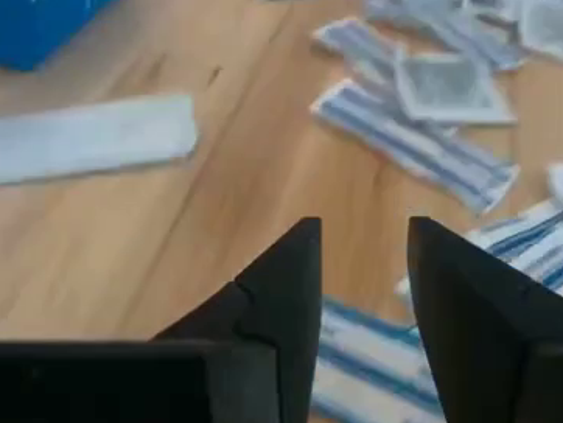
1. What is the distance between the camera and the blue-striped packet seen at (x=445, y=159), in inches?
8.5
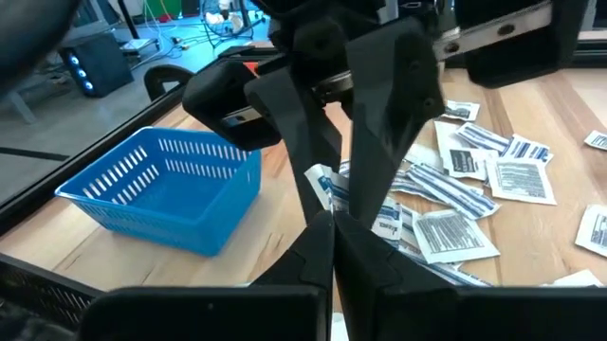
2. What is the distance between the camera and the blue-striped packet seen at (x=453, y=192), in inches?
11.0
